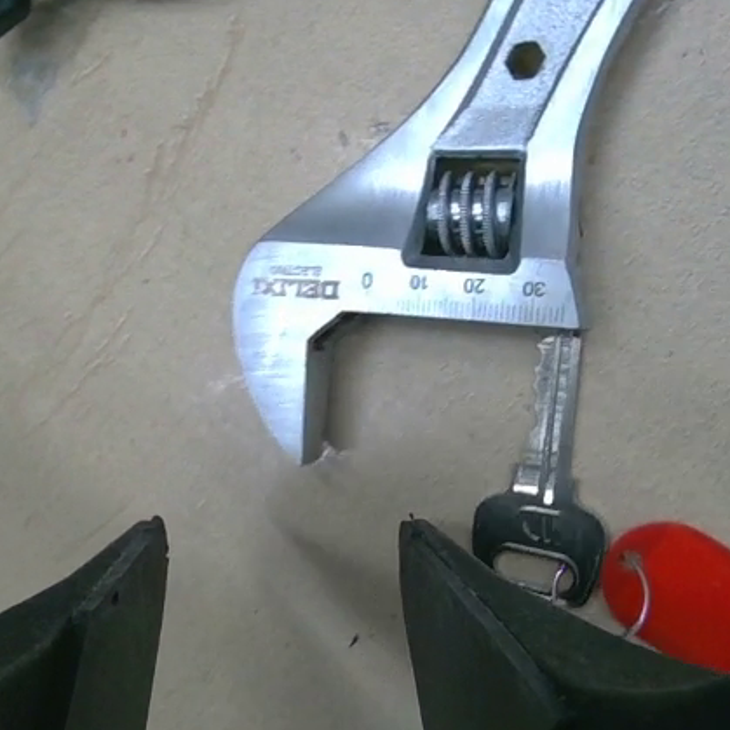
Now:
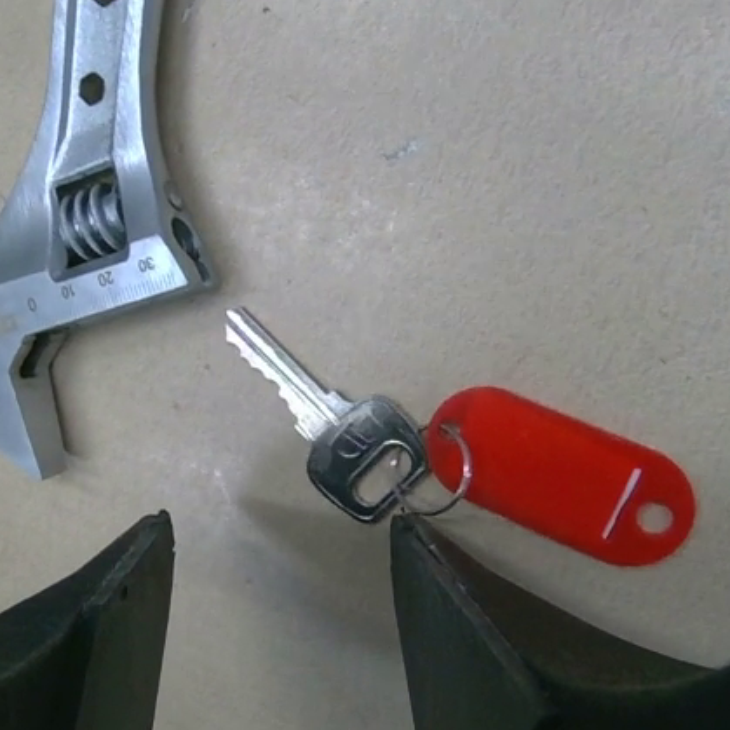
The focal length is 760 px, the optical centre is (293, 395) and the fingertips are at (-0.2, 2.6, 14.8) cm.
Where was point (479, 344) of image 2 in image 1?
out of view
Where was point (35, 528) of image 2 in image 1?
[250, 498]
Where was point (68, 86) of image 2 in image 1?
[497, 48]
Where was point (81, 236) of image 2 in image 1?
[456, 225]
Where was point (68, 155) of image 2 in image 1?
[467, 127]
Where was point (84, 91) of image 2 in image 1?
[513, 60]
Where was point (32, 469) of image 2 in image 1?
[291, 447]
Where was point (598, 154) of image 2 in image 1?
out of view
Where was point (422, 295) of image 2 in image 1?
out of view
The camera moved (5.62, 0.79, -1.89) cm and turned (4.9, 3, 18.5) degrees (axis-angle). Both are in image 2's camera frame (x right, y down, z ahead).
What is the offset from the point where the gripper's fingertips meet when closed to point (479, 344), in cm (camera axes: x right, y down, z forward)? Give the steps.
Same point in image 1: out of view, so can't triangulate
Depth by eye ≈ 14.2 cm
Right of the camera = (x − centre x) × depth ÷ focal length = (479 − 293) × 14.2 ÷ 760 = 3.5 cm
Down from the camera = (y − centre y) × depth ÷ focal length = (344 − 395) × 14.2 ÷ 760 = -1.0 cm
From the fingertips = (right, down, depth) − fingertips = (3.5, -1.0, 14.2) − (-0.2, 2.6, 14.8) = (3.7, -3.6, -0.6) cm
Between the fingers? no
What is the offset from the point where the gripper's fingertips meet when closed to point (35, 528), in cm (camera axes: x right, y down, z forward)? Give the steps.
Same point in image 1: (250, 498)
Lens distortion: small
Corrected for the turn = (250, 498) rotated by (-4.9, -3, -18.5) degrees = (256, 579)
Shift in x = 256 − 35 = 221 px
Pixels from centre = 256 − 293 = -37 px
Depth = (focal length × move right − pixels from centre × move ahead) ÷ shift = (760 × 5.62 − (-37) × (-1.89)) ÷ 221 = (4271.2 − 69.93) ÷ 221 = 4201.27 ÷ 221 = 19.0 cm
Right of the camera = (x − centre x) × depth ÷ focal length = (35 − 293) × 19.0 ÷ 760 = -6.5 cm
Down from the camera = (y − centre y) × depth ÷ focal length = (528 − 395) × 19.0 ÷ 760 = 3.3 cm
From the fingertips = (right, down, depth) − fingertips = (-6.5, 3.3, 19.0) − (-0.2, 2.6, 14.8) = (-6.3, 0.7, 4.2) cm
Between the fingers? no
